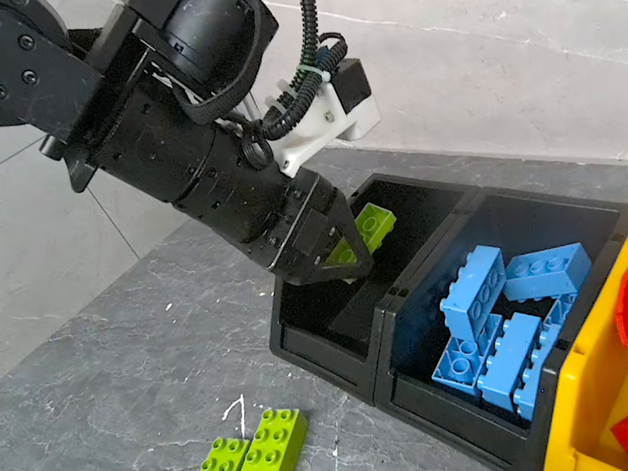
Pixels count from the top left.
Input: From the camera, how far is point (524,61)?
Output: About 51.1 cm
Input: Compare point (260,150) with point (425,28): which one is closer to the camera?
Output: Point (260,150)
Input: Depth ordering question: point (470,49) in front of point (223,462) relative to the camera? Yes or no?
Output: No
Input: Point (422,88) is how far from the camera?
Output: About 62.6 cm
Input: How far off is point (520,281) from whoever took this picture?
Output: About 36.6 cm
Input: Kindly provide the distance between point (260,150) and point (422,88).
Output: About 37.3 cm
